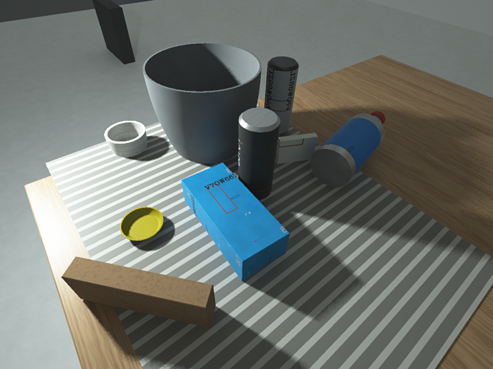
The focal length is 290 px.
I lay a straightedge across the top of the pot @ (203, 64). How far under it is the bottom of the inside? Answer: 14.1 cm
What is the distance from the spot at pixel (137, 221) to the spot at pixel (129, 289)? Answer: 13.7 cm
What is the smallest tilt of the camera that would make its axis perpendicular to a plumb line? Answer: 45 deg
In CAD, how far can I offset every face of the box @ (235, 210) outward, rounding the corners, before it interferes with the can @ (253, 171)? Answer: 0.7 cm
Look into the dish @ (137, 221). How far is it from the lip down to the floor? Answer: 0.9 cm
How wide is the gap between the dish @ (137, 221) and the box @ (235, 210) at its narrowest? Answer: 4.1 cm
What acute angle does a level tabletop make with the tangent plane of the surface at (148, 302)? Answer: 90 deg
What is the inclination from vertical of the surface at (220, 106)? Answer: 2 deg
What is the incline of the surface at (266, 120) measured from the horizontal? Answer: 0 deg
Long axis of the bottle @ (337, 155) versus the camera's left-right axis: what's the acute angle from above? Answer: 50 deg
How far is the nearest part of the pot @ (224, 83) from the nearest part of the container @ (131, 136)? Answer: 3.4 cm
